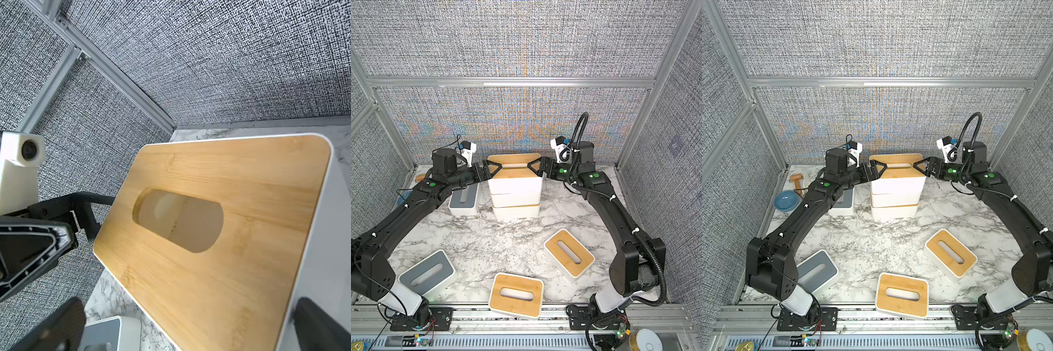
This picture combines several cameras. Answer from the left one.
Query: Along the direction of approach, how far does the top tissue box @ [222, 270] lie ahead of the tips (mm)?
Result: About 27 mm
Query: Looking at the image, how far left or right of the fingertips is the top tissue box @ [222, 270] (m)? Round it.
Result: Right: 0.02 m
